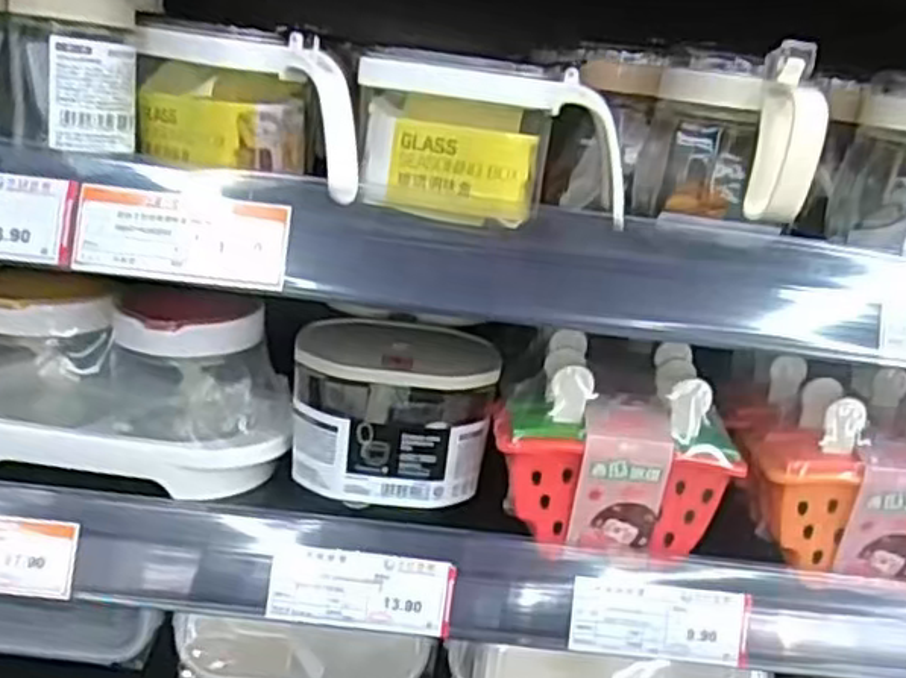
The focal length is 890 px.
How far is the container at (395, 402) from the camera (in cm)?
51.9
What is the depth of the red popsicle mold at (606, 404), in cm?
50.8
